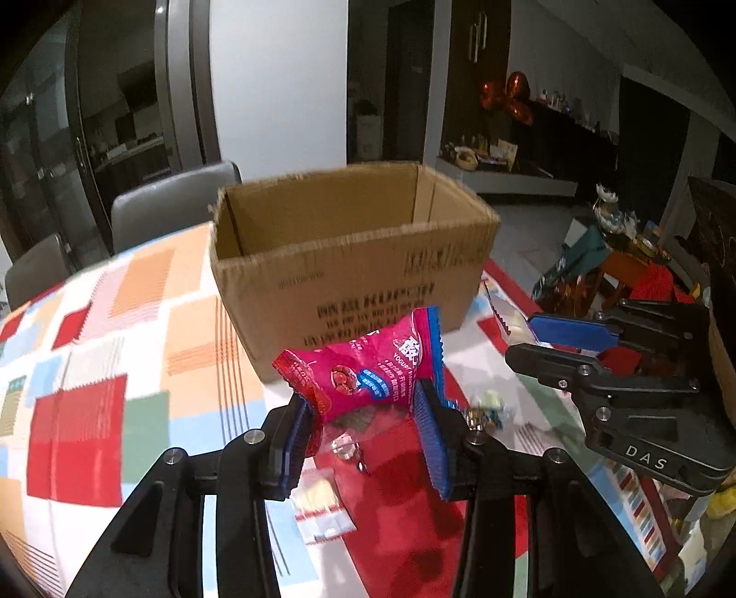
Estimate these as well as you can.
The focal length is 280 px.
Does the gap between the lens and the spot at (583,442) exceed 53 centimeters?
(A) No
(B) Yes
(A)
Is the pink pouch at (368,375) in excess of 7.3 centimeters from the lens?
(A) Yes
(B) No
(A)
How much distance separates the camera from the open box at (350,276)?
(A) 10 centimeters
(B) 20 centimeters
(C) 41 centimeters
(B)
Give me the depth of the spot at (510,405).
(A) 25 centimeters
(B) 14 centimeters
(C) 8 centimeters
(A)
